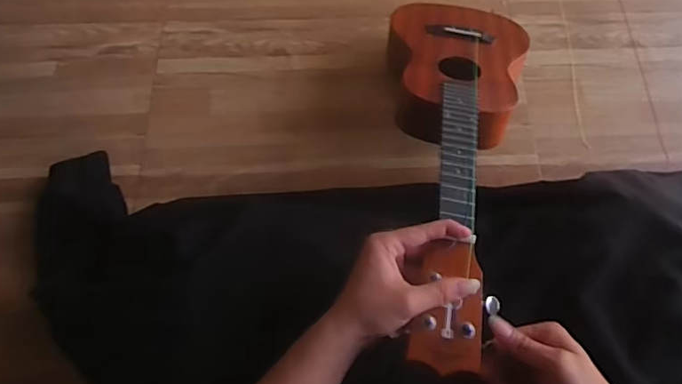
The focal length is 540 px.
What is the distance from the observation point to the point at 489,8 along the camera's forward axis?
0.908 meters

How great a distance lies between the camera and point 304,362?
1.480ft

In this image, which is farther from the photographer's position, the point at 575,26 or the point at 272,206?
the point at 575,26

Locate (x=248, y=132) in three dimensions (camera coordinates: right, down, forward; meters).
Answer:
(-0.141, -0.092, 0.824)

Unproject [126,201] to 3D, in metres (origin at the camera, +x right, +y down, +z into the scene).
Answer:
(-0.299, 0.013, 0.765)

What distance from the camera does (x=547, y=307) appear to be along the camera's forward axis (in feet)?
1.714

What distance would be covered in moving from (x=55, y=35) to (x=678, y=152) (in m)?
0.993

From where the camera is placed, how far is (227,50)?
886mm

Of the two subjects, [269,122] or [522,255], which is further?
[269,122]

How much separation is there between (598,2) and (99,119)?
849mm

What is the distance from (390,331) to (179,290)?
21.2 cm

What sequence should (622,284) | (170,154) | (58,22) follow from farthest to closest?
(58,22) → (170,154) → (622,284)

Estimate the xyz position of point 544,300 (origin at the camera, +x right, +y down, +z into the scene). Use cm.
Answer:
(20.3, 10.7, 52.8)

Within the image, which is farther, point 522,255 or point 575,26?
point 575,26

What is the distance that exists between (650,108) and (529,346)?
1.852ft

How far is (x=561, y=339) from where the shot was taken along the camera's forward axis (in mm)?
463

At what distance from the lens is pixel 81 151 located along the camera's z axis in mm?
795

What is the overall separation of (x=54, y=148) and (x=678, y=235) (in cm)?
82.0

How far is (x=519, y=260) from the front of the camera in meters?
0.565

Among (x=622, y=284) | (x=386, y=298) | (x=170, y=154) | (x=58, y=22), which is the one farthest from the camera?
(x=58, y=22)

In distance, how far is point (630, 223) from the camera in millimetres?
538

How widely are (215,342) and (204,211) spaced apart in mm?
149

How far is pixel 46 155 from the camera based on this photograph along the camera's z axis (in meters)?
0.809
